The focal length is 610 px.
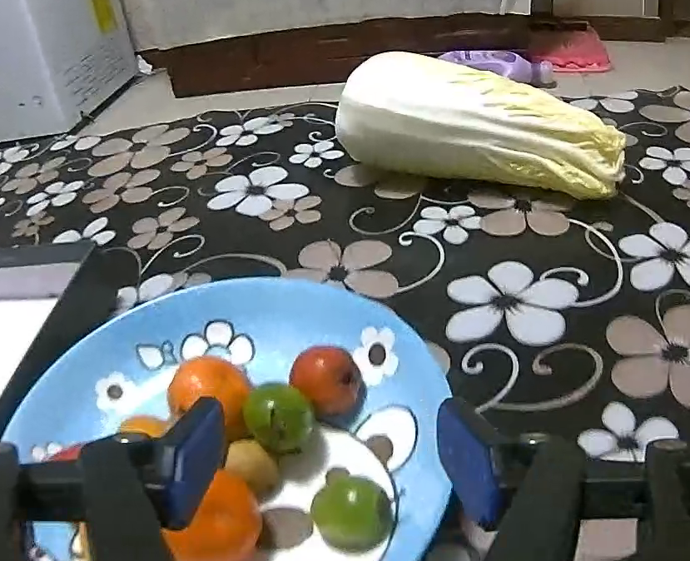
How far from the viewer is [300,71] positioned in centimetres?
184.3

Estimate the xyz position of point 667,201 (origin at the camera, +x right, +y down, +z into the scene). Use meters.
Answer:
(0.221, -0.053, 0.380)

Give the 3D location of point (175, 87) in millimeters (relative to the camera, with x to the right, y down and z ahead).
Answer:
(-572, -650, 1967)

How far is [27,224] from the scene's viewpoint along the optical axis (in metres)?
0.49

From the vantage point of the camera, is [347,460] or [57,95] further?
[57,95]

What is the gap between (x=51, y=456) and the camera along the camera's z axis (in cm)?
26.3

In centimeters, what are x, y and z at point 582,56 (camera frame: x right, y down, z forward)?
(73.4, -68.5, 171.9)

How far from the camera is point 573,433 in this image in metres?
0.26

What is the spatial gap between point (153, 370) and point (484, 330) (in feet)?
0.57

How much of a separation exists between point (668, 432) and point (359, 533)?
0.14 m

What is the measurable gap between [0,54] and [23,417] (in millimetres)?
1898

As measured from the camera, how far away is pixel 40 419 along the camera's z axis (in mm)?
271

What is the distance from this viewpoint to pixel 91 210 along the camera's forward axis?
0.49 metres

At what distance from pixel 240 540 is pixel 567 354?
18.0 centimetres

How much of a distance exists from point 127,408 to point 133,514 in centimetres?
24.2

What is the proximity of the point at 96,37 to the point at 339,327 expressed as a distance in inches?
81.78

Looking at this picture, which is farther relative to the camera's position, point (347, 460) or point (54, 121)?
point (54, 121)

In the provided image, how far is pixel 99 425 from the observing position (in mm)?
286

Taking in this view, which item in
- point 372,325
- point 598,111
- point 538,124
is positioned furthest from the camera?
point 598,111

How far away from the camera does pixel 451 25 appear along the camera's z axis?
1.66 metres

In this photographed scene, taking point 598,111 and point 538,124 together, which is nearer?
point 538,124

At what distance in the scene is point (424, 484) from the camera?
221 mm

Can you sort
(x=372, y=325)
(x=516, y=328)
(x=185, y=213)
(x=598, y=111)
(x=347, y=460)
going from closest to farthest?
(x=347, y=460), (x=372, y=325), (x=516, y=328), (x=185, y=213), (x=598, y=111)
